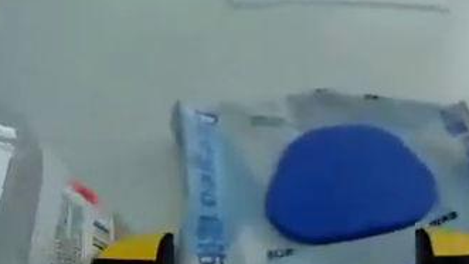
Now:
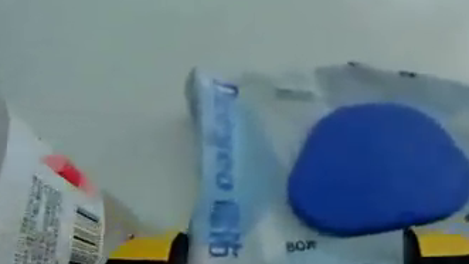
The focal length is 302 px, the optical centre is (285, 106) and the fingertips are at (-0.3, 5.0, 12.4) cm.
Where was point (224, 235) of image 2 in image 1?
[210, 246]
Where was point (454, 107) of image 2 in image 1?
[416, 124]
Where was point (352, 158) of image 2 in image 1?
[321, 175]
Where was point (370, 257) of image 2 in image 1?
[342, 262]
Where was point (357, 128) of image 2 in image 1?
[326, 148]
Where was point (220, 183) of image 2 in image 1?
[204, 201]
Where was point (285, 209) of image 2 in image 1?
[263, 222]
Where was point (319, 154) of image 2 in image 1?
[292, 173]
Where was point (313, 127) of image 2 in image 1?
[285, 150]
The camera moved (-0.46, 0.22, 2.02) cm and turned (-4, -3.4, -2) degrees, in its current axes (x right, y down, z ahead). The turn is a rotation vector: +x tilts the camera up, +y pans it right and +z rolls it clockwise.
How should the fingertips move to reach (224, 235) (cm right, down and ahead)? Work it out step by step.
Same point in image 1: (210, 246)
Lens distortion: too large to triangulate
Estimated depth ≈ 12.6 cm
Right of the camera ≈ -2.8 cm
Down from the camera ≈ 5.8 cm
From the fingertips = (right, down, depth) - fingertips = (-2.8, 5.8, 12.6) - (-0.3, 5.0, 12.4) = (-2.5, 0.8, 0.2) cm
If I closed now, would that point be between the fingertips? maybe
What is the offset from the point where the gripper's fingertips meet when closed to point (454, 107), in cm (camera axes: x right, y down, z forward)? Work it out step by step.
Same point in image 1: (416, 124)
Lens distortion: too large to triangulate
Estimated depth ≈ 17.9 cm
Right of the camera ≈ 11.2 cm
Down from the camera ≈ 0.0 cm
From the fingertips = (right, down, depth) - fingertips = (11.2, 0.0, 17.9) - (-0.3, 5.0, 12.4) = (11.5, -5.0, 5.5) cm
If I closed now, would that point be between the fingertips? no
